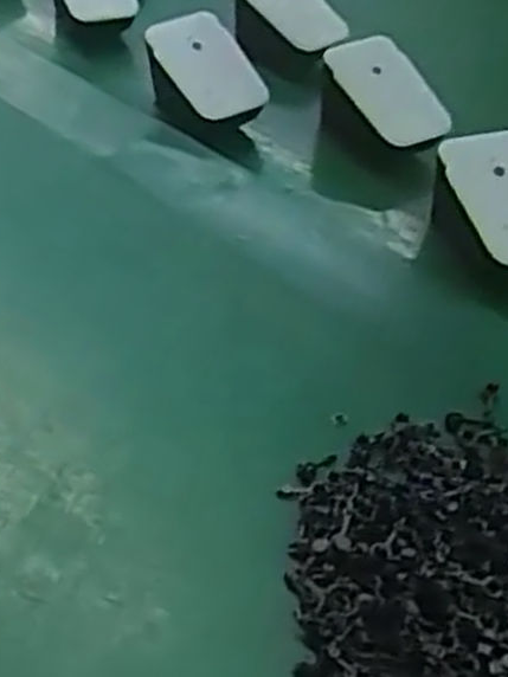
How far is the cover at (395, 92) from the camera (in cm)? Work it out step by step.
Edge pixels: (348, 42), (430, 141)
Actual size ≈ 6.5 cm
Size in the image = √((430 − 348)² + (141 − 42)²) = 129 px
Focal length ≈ 930 px
Depth = focal length × actual size ÷ size in the image = 930 × 6.5 ÷ 129 = 46.9 cm
